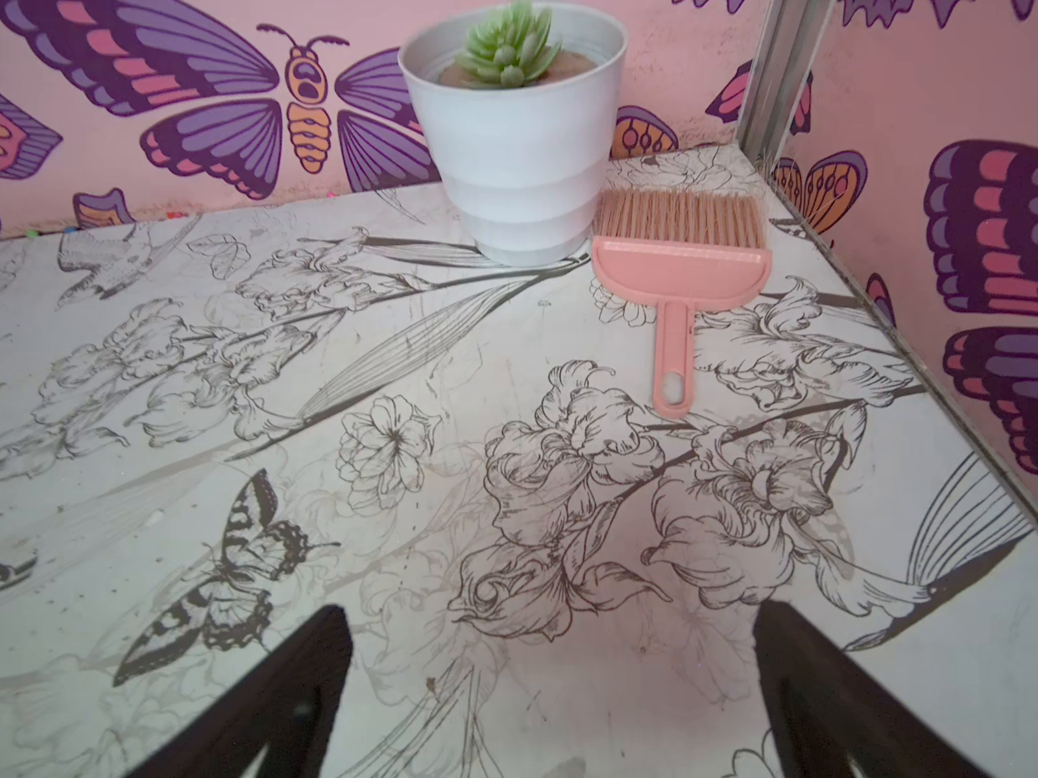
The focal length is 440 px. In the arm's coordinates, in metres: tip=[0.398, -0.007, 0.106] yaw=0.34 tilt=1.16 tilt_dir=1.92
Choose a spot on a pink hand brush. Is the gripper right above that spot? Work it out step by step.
Pink hand brush: at (677, 270)
Going straight down, the gripper lands at: (563, 692)
Gap right in the picture ≈ 0.080 m
Gap up in the picture ≈ 0.221 m
Picture right, in the arm's axes = (cos(yaw), sin(yaw)) = (cos(0.34), sin(0.34)) = (0.943, 0.333)
Picture up, in the arm's axes = (-sin(yaw), cos(yaw)) = (-0.333, 0.943)
Move = gap right × picture right + gap up × picture up = 0.080 × (0.943, 0.333) + 0.221 × (-0.333, 0.943) = (0.002, 0.235) m
New position = tip + move = (0.398, -0.007) + (0.002, 0.235) = (0.400, 0.228) m
Distance to move = √(0.002² + 0.235²) = 0.235 m
Lined up (within 0.02 m)? 0.235 ≥ 0.02, so no
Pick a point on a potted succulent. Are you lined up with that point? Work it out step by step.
Potted succulent: at (519, 168)
Going straight down, the gripper lands at: (563, 692)
Gap right in the picture ≈ -0.019 m
Gap up in the picture ≈ 0.215 m
Picture right, in the arm's axes = (cos(yaw), sin(yaw)) = (cos(0.34), sin(0.34)) = (0.943, 0.333)
Picture up, in the arm's axes = (-sin(yaw), cos(yaw)) = (-0.333, 0.943)
Move = gap right × picture right + gap up × picture up = -0.019 × (0.943, 0.333) + 0.215 × (-0.333, 0.943) = (-0.090, 0.196) m
New position = tip + move = (0.398, -0.007) + (-0.090, 0.196) = (0.308, 0.189) m
Distance to move = √((-0.090)² + 0.196²) = 0.216 m
Lined up (within 0.02 m)? 0.216 ≥ 0.02, so no
